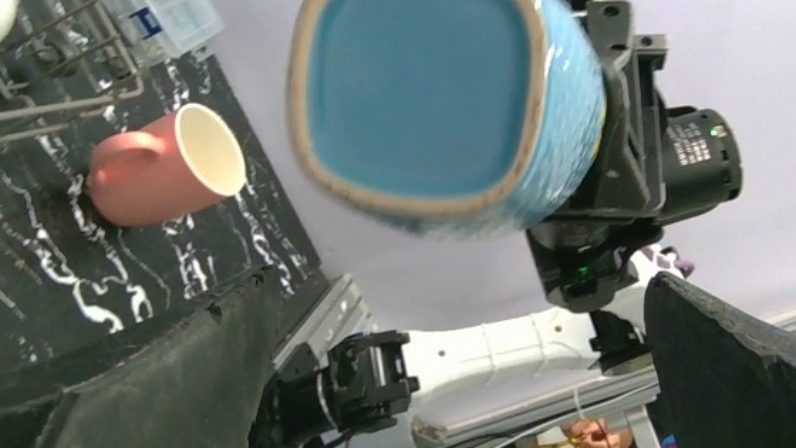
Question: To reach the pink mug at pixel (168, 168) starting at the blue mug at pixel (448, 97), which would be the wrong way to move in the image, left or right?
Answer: right

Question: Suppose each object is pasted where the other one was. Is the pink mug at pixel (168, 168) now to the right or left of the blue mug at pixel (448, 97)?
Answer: right

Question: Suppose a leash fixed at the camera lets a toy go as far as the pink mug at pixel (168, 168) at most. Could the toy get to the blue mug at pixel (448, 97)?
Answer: yes

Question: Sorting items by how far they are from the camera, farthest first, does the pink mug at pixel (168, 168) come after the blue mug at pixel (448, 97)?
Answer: no

